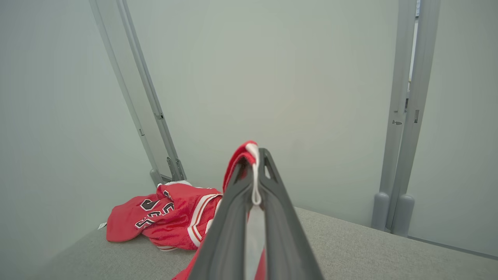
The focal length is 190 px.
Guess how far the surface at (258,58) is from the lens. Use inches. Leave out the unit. 23.1
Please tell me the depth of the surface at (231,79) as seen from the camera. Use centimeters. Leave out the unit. 66.1
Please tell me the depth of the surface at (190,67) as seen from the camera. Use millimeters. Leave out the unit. 733
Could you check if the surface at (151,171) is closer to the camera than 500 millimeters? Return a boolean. false
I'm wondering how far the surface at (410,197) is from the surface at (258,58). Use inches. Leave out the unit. 22.8
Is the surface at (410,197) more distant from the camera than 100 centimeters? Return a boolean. false
